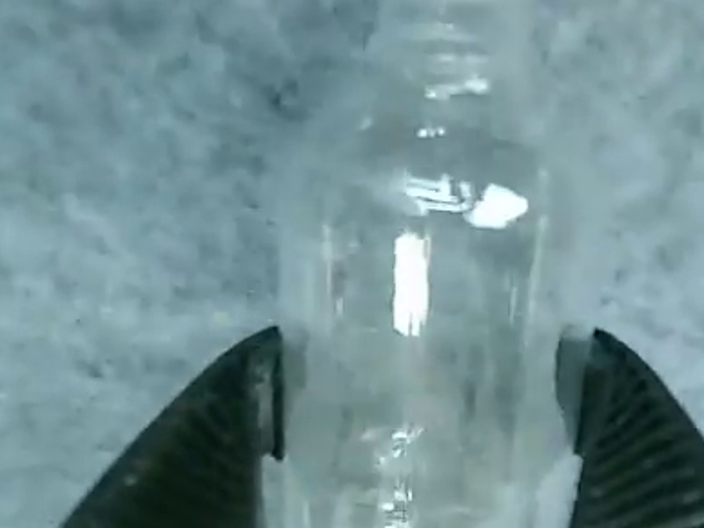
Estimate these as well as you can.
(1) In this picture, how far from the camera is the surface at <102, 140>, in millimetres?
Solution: around 124 mm
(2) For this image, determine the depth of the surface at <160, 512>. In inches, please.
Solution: around 3.5 in
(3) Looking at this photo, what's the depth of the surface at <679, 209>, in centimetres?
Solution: around 11.7 cm
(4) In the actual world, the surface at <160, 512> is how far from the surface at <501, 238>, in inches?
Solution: around 2.2 in
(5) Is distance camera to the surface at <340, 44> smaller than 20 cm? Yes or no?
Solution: yes
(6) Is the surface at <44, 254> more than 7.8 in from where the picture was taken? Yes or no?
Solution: no
